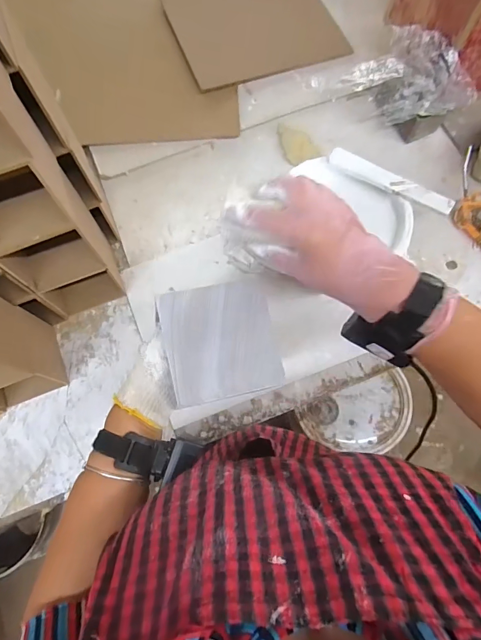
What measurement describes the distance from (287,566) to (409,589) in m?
0.063

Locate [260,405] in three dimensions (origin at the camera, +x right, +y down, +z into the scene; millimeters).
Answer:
(32, 140, 606)

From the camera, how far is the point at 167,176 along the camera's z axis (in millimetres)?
747

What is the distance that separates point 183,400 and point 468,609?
0.778ft

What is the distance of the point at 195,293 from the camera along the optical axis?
36.7cm

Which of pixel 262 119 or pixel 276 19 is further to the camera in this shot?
pixel 276 19

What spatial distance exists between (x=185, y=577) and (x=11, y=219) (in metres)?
0.435

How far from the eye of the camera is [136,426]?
0.361 metres

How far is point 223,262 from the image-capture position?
0.670 meters

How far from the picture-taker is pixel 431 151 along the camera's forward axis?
767mm

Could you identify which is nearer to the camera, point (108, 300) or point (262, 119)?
point (108, 300)

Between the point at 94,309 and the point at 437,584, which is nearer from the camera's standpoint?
the point at 437,584

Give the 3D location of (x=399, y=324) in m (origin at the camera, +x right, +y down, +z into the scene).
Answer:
(0.134, 0.005, 0.327)

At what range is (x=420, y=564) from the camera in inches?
7.95

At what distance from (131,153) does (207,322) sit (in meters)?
0.549

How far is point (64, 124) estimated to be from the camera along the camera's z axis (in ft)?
2.024

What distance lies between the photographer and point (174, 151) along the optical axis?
76.5 cm

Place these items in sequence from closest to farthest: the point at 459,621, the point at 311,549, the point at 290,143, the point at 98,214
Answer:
the point at 459,621
the point at 311,549
the point at 98,214
the point at 290,143

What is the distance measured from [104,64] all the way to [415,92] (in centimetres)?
64.1

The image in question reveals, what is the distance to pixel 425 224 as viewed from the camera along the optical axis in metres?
0.704

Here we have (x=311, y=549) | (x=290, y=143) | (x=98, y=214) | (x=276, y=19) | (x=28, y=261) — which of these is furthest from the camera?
(x=276, y=19)

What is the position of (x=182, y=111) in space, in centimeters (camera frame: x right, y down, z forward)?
(-12.3, -43.5, 80.8)

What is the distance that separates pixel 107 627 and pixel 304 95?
88.8 centimetres
